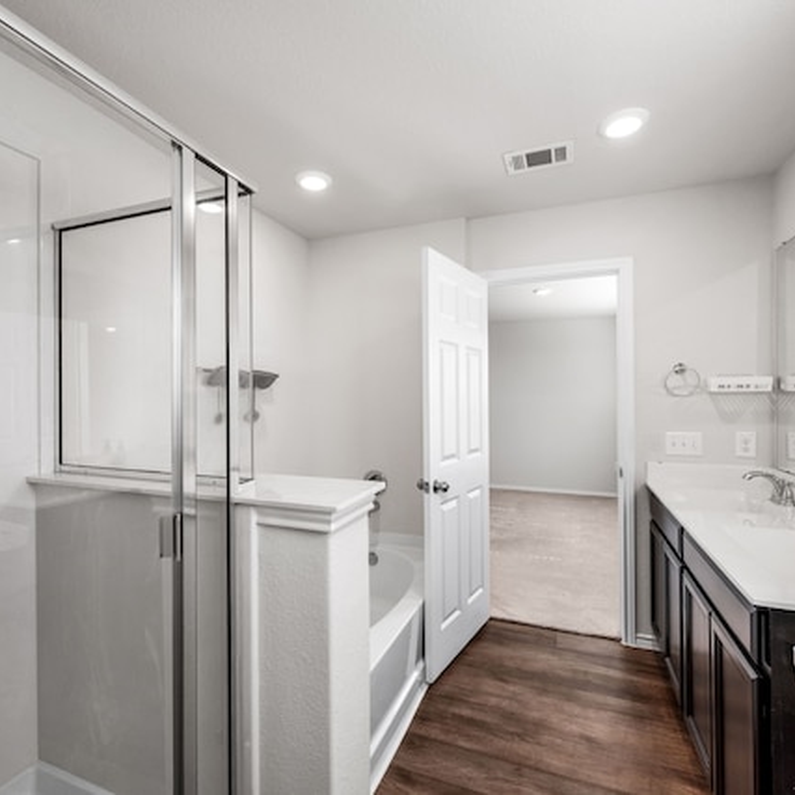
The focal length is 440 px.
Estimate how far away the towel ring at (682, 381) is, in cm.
235.0
